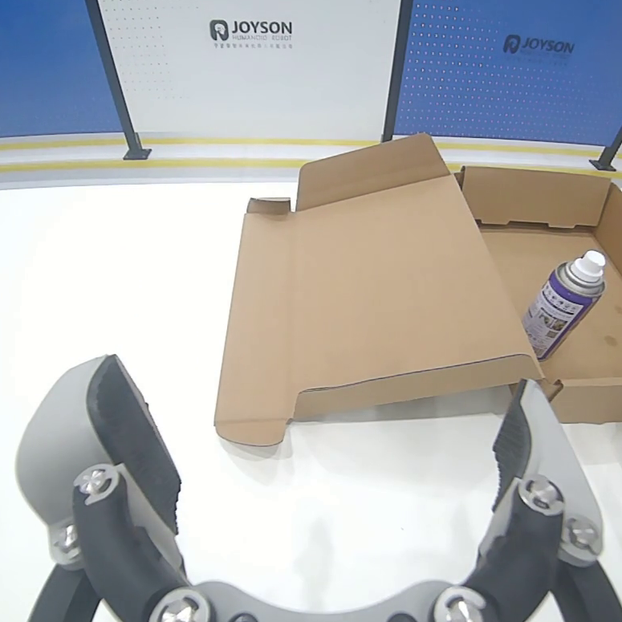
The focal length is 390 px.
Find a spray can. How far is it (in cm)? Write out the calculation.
Pixel: (574, 286)
Opposite edges: (544, 285), (583, 316)
Span in the image = √((583 - 544)² + (316 - 285)²) = 50 px
Actual span ≈ 4.2 cm
Distance = focal length · actual span / span in the image = 390 · 4.2 / 50 = 32.8 cm
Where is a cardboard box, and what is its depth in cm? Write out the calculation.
Pixel: (367, 295)
Opposite edges: (229, 319), (488, 253)
Span in the image = √((488 - 229)² + (319 - 253)²) = 267 px
Actual span ≈ 26.8 cm
Distance = focal length · actual span / span in the image = 390 · 26.8 / 267 = 39.1 cm
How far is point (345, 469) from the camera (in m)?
0.312
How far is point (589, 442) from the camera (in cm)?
33.3
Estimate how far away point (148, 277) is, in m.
0.432
